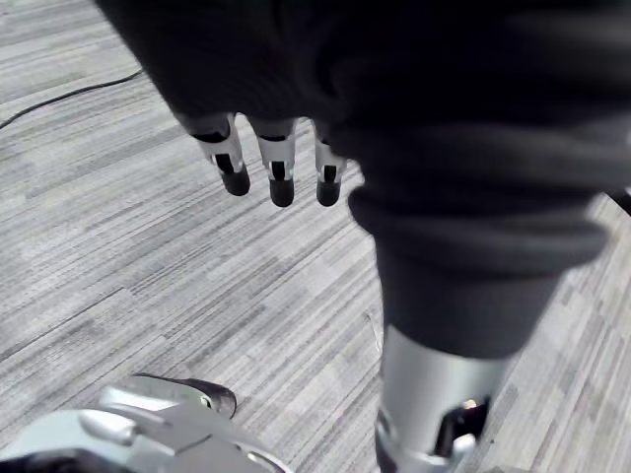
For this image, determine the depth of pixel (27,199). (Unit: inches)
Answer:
22.3 in.
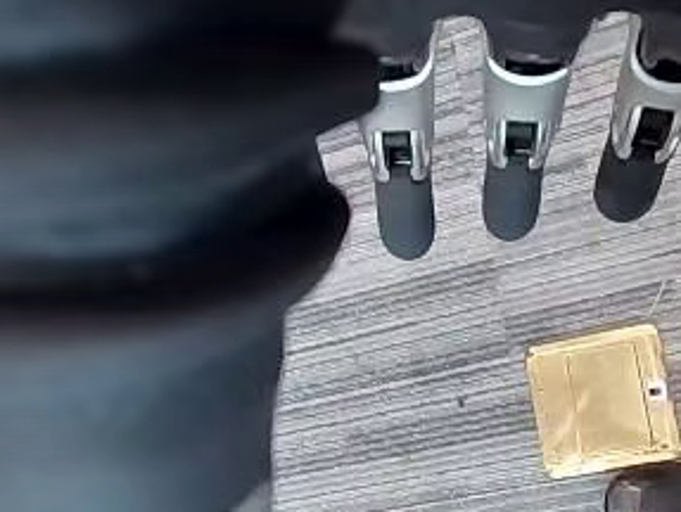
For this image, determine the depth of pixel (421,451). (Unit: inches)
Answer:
24.6 in.
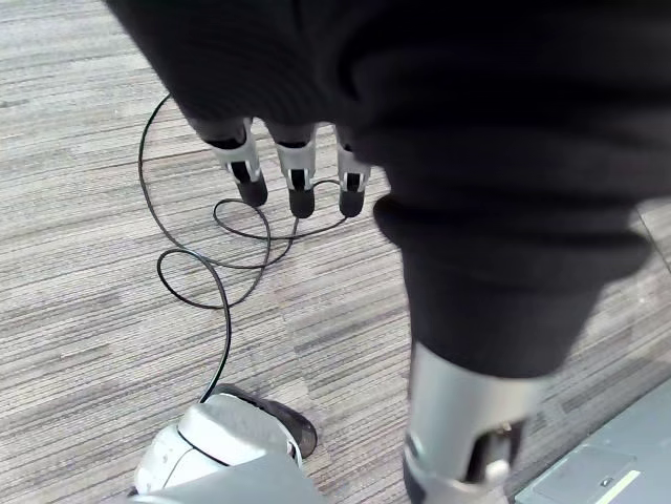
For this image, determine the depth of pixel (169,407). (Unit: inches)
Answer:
19.5 in.
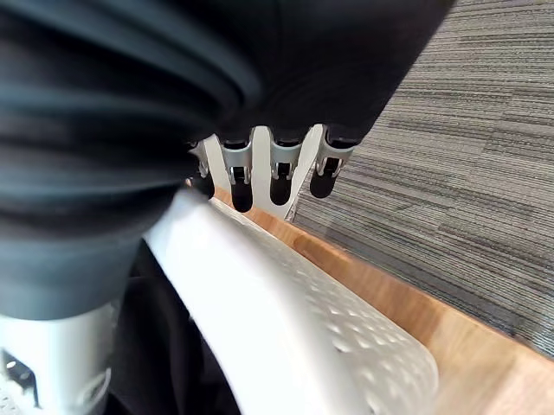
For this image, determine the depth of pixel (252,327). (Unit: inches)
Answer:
2.7 in.
